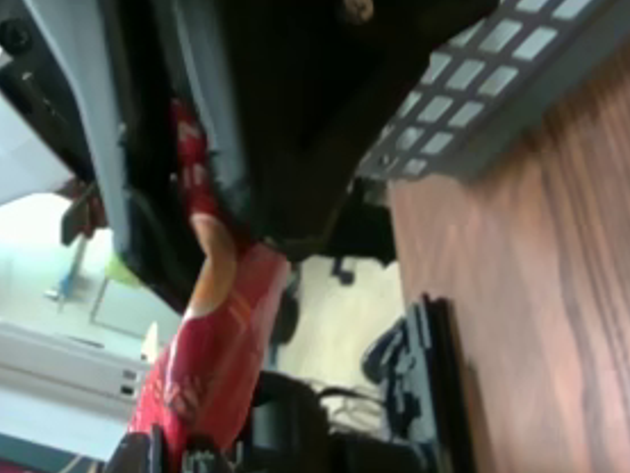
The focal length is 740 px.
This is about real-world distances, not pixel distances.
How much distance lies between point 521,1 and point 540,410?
0.230m

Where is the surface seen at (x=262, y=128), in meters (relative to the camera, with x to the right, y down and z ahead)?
(-0.007, -0.014, 0.096)

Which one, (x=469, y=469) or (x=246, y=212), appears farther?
(x=469, y=469)

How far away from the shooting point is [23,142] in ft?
0.846

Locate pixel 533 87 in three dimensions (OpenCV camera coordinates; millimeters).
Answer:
(133, -94, 491)

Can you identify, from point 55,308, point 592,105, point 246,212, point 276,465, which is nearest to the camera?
point 246,212

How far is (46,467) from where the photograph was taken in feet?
7.721

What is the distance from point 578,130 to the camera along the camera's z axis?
484 millimetres

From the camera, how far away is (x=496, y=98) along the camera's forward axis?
1.635 feet

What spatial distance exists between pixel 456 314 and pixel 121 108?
1.601 ft

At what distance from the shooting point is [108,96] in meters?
0.105

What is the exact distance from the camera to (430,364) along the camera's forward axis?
53.9 cm

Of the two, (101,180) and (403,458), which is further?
(403,458)

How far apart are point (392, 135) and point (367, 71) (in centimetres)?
40.3

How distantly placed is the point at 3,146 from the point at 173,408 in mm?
202

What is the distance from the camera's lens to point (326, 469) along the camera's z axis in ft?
1.514

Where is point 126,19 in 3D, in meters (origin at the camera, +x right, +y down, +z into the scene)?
(-0.031, -0.036, 0.116)

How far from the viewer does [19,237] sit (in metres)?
3.422

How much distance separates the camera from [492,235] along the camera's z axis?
54.9cm

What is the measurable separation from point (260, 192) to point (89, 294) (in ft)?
12.269

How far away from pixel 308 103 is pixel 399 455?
407 millimetres

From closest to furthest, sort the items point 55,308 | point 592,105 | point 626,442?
point 626,442 < point 592,105 < point 55,308

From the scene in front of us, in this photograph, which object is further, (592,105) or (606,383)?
(592,105)
